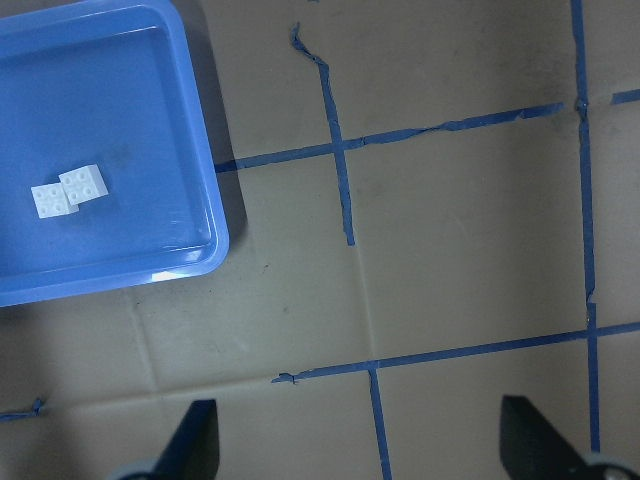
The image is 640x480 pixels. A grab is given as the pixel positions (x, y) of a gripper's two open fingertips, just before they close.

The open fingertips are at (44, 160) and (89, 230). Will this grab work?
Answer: Yes

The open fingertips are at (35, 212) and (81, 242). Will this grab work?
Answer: No

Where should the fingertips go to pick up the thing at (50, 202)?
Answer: [[59, 165], [86, 217]]

